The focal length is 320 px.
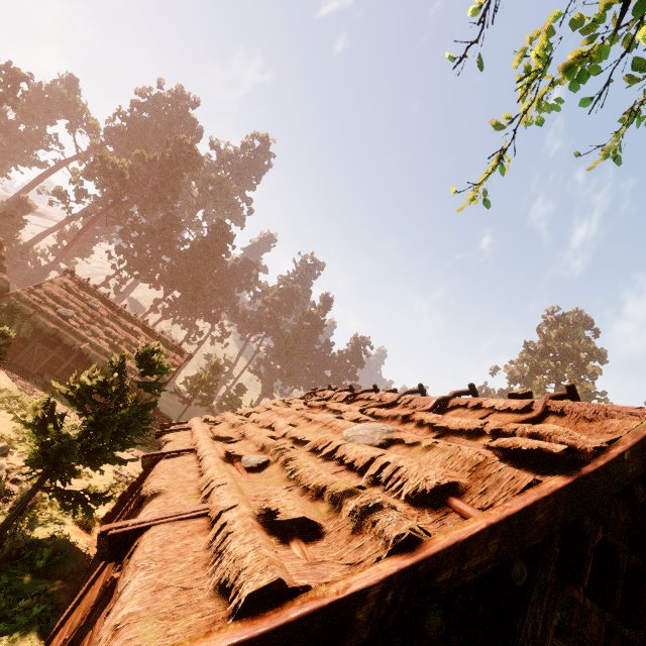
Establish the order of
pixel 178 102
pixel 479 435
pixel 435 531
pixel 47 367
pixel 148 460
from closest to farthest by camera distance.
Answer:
pixel 435 531, pixel 479 435, pixel 148 460, pixel 47 367, pixel 178 102

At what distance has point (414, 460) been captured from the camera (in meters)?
3.80

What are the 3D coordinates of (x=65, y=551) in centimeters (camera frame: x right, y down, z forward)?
(-678, 601, 849)

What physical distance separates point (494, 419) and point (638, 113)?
204 inches

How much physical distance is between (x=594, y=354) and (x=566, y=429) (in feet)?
212

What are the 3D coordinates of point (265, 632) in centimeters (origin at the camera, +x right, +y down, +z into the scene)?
(-33, 178, 186)

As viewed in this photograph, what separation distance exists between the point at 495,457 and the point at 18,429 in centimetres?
1960

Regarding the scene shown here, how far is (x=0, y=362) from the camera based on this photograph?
2144 cm

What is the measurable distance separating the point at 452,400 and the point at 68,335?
27821mm

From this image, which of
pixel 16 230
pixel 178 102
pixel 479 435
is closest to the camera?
pixel 479 435

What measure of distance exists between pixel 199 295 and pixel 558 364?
2507 inches

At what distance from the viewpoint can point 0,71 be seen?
44219mm

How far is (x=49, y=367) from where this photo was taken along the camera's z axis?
77.6ft

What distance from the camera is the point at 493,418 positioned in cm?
551

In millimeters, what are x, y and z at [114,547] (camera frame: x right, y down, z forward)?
(-2111, 2275, 3271)

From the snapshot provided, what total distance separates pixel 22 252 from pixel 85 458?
196 ft

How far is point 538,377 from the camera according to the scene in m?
53.9

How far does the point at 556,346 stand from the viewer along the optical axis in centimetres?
5734

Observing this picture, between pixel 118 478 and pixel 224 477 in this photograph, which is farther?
pixel 118 478

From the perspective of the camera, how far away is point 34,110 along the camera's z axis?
64625mm

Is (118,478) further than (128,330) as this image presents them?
No

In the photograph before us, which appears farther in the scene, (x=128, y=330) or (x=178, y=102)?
(x=178, y=102)

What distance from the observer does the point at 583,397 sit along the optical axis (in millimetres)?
48219
